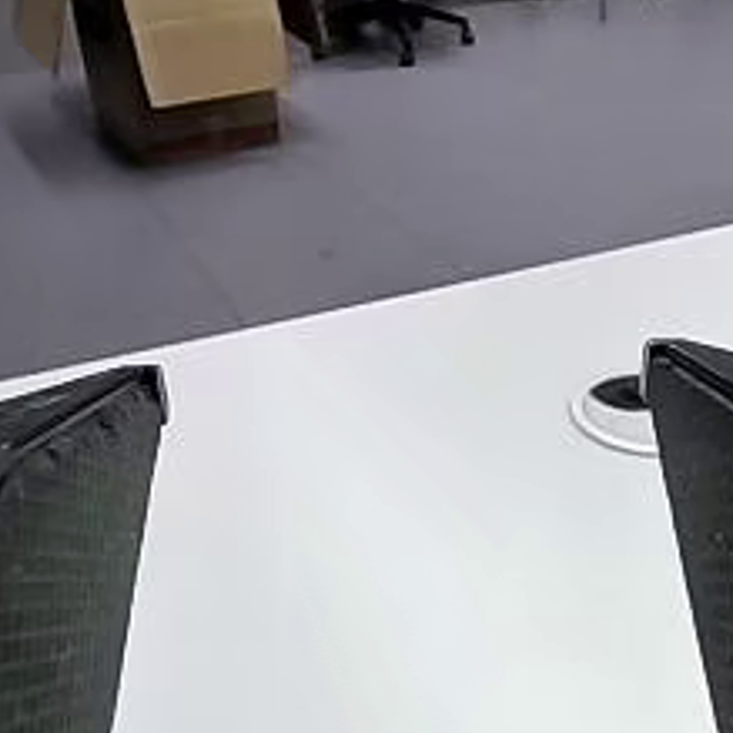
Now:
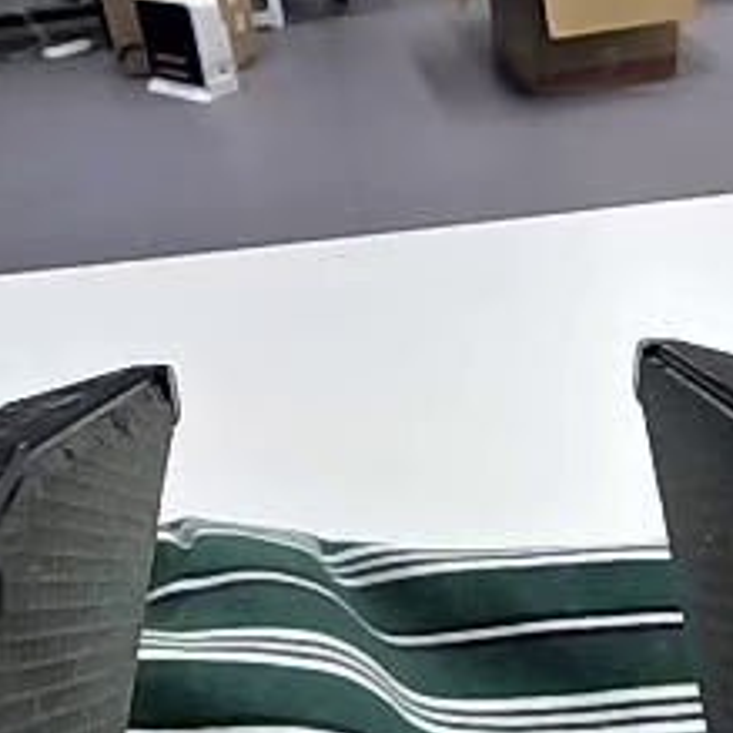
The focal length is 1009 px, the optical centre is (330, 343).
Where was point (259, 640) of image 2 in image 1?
out of view
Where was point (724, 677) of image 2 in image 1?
on the gripper
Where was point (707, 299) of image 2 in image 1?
[263, 413]
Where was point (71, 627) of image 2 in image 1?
on the gripper
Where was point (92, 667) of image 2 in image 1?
on the gripper
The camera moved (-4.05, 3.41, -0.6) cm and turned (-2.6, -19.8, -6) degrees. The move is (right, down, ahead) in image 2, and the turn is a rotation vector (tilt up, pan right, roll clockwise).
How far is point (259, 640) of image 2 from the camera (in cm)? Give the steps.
In image 1: out of view, so can't triangulate
Estimated depth: about 27.5 cm
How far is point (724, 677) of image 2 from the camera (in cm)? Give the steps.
In image 1: it moves with the camera, so can't triangulate
Estimated depth: about 7.8 cm
